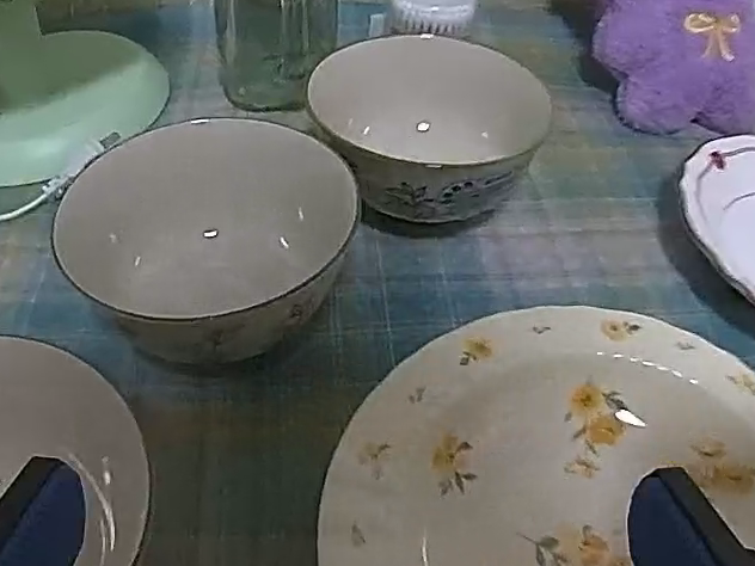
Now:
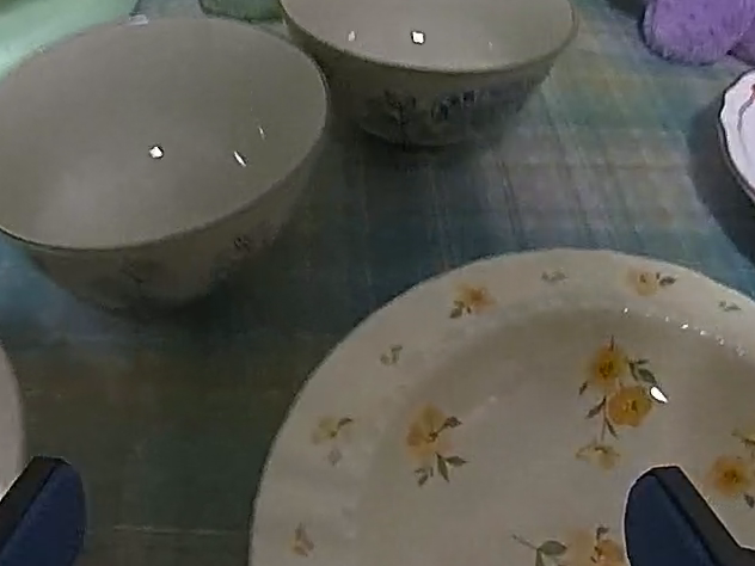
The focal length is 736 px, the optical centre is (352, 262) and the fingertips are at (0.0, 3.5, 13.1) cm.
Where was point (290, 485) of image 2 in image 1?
[345, 496]
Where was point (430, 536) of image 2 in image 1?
[452, 533]
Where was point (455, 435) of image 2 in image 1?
[468, 456]
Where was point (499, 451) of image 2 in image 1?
[503, 468]
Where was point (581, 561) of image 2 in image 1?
[571, 551]
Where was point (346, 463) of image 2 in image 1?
[387, 478]
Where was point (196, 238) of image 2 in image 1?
[264, 309]
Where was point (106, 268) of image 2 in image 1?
[190, 334]
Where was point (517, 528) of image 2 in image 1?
[520, 526]
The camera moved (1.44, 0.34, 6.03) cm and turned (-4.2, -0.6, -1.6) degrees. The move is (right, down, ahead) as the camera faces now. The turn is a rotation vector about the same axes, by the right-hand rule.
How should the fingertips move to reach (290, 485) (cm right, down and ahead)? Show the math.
Match in image 1: (345, 496)
Lens distortion: small
Corrected for the turn = (345, 496) rotated by (4.2, 0.6, 1.6) degrees = (347, 438)
Parallax in x = 347 − 290 = 57 px
Pixels from centre = 347 − 352 = -5 px
Depth = (focal length × move right − pixels from centre × move ahead) ÷ parallax = (736 × 1.44 − (-5) × 6.03) ÷ 57 = (1059.84 − (-30.15)) ÷ 57 = 1089.99 ÷ 57 = 19.1 cm
Right of the camera ≈ -1.7 cm
Down from the camera ≈ 6.0 cm
Offset = (right, down, depth) − fingertips = (-1.7, 6.0, 19.1) − (0.0, 3.5, 13.1) = (-1.7, 2.5, 6.0) cm
Between the fingers? no
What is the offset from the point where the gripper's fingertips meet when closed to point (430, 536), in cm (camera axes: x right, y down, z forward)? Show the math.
Match in image 1: (452, 533)
Lens distortion: too large to triangulate
Depth ≈ 19.6 cm
Right of the camera ≈ 2.2 cm
Down from the camera ≈ 7.7 cm
Offset = (right, down, depth) − fingertips = (2.2, 7.7, 19.6) − (0.0, 3.5, 13.1) = (2.2, 4.2, 6.5) cm
Between the fingers? no
